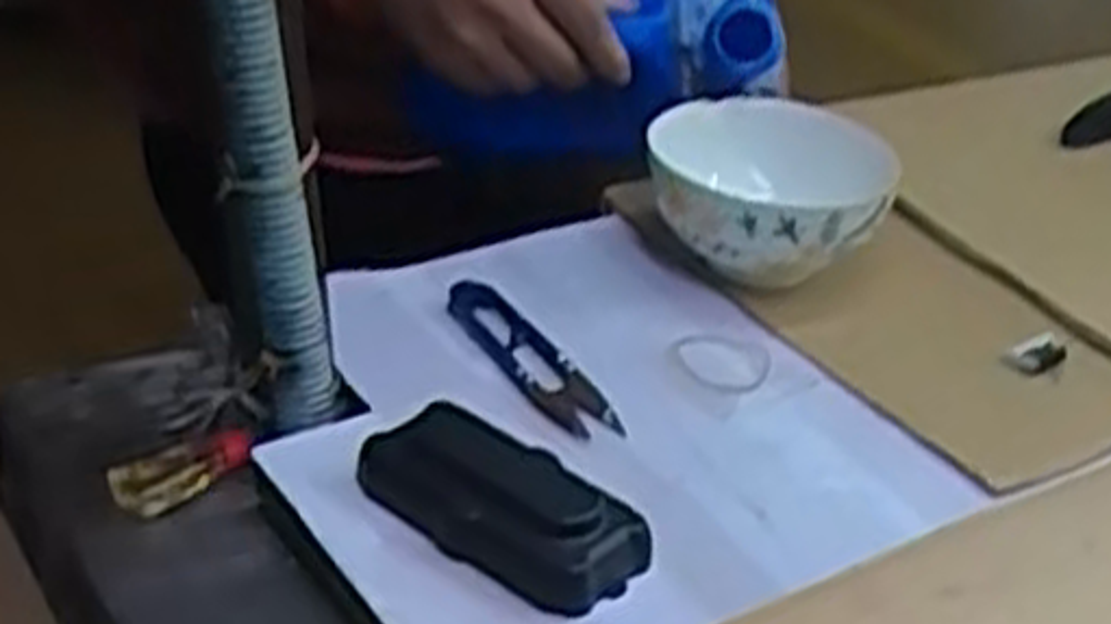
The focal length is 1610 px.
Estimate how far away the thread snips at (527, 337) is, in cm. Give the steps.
Edge pixels: (465, 280), (621, 436)
Real size ≈ 9.3 cm
Apparent size = √((621 - 465)² + (436 - 280)²) = 221 px
Distance = focal length · real size / apparent size = 1610 · 9.3 / 221 = 67.8 cm
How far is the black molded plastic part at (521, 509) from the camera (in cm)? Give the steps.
Edge pixels: (365, 440), (623, 593)
Real size ≈ 10.8 cm
Apparent size = √((623 - 365)² + (593 - 440)²) = 300 px
Distance = focal length · real size / apparent size = 1610 · 10.8 / 300 = 58.0 cm
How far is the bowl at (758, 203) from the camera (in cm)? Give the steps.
Edge pixels: (649, 170), (902, 170)
Real size ≈ 11.8 cm
Apparent size = 902 - 649 = 253 px
Distance = focal length · real size / apparent size = 1610 · 11.8 / 253 = 75.1 cm
